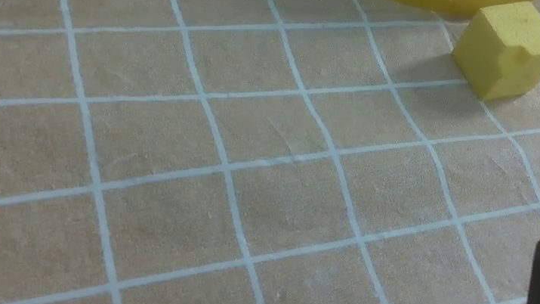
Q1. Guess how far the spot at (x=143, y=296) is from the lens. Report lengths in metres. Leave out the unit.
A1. 0.24

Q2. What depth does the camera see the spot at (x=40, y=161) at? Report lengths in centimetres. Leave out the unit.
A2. 26

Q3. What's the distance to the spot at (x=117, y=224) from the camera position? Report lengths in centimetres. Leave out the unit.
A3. 26

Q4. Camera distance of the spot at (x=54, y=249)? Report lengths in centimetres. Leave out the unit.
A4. 24

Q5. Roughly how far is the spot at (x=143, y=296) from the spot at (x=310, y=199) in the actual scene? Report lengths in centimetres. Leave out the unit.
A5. 8

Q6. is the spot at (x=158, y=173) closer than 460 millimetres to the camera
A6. Yes

